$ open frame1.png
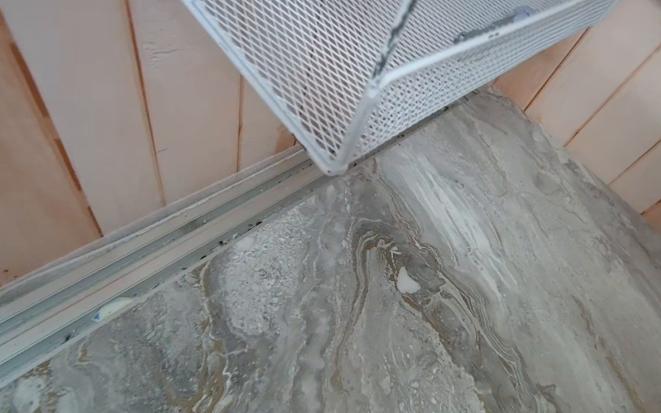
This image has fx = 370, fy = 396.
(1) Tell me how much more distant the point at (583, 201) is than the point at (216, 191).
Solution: 53 mm
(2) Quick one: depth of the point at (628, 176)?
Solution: 419 mm
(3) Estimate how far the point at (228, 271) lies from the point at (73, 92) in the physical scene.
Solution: 127 mm
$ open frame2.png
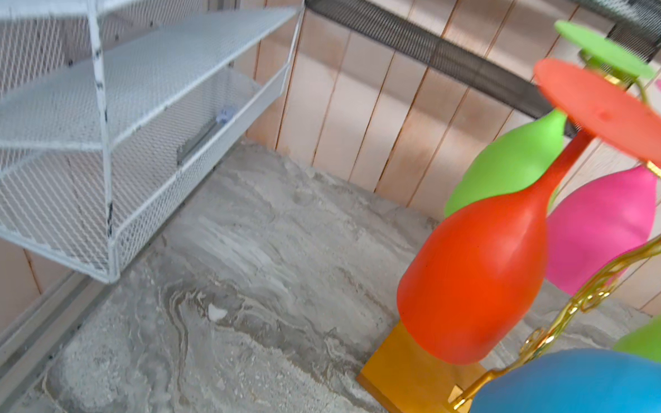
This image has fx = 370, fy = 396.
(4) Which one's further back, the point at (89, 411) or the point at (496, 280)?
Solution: the point at (89, 411)
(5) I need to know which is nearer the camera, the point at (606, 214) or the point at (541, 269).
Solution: the point at (541, 269)
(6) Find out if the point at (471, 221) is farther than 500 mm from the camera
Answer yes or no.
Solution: no
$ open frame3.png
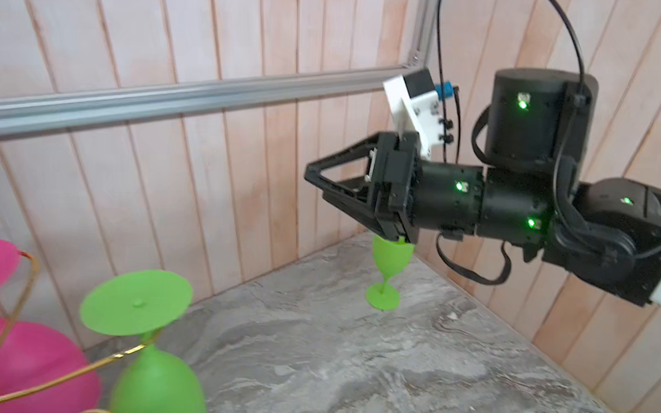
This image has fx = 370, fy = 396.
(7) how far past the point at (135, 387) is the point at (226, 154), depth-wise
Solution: 368 mm
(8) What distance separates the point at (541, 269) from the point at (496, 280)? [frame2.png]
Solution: 32 mm
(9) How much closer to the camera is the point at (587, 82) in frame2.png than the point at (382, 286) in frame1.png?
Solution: 104 mm
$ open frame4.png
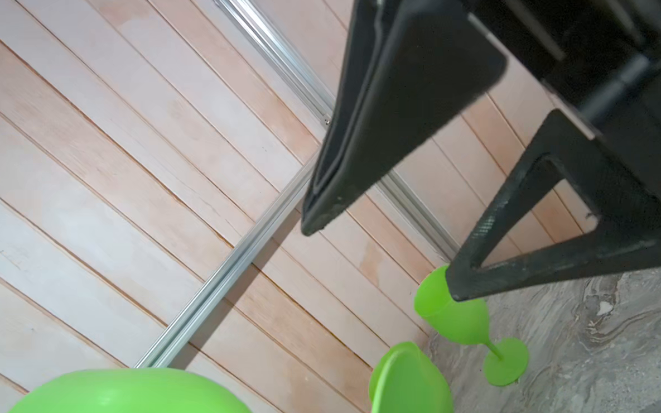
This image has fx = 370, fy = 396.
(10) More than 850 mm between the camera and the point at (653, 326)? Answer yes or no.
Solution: no
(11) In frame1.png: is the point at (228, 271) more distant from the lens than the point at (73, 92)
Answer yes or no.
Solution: yes
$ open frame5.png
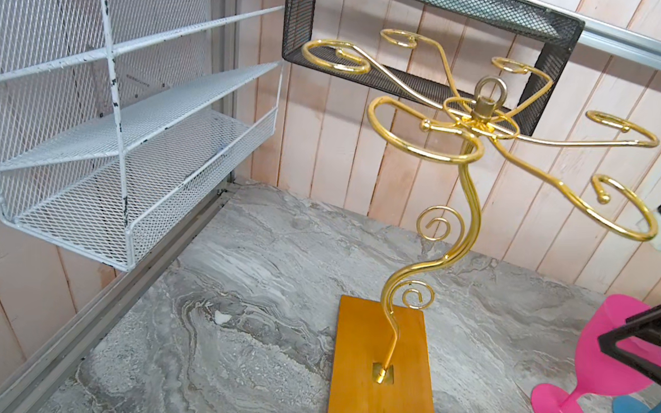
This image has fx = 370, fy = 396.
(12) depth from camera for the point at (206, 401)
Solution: 400 mm
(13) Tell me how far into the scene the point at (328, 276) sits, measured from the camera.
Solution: 570 mm
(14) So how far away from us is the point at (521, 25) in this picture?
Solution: 413 mm
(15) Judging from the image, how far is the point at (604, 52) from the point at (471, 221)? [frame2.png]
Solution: 158 mm
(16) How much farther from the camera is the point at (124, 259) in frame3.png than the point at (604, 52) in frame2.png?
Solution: 414 mm
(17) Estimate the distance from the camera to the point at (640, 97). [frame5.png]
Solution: 533 mm
